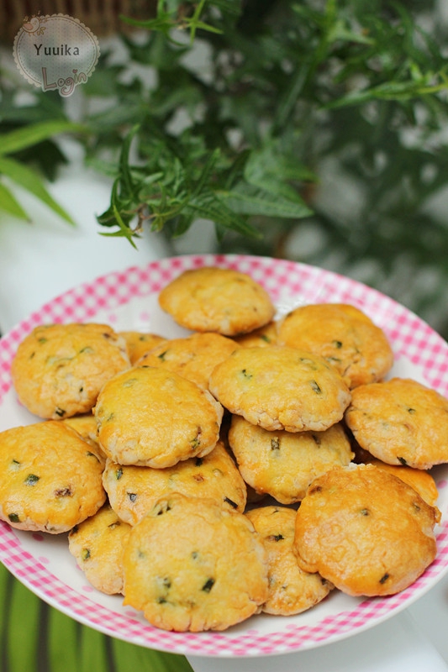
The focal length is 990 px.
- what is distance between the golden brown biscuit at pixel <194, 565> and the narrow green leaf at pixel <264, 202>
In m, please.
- The direct distance between the golden brown biscuit at pixel <194, 565> and the narrow green leaf at pixel <264, 202> works out to 0.212 metres.
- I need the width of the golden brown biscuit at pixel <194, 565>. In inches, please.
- From the image, the width of the golden brown biscuit at pixel <194, 565> is estimated at 2.3 inches.
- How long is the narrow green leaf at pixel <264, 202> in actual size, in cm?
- Physically, the narrow green leaf at pixel <264, 202> is about 5.0 centimetres in length.
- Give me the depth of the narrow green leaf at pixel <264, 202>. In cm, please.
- The distance from the camera to the narrow green leaf at pixel <264, 202> is 52.7 centimetres.
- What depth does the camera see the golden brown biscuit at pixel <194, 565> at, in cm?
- The golden brown biscuit at pixel <194, 565> is at a depth of 39.6 centimetres.
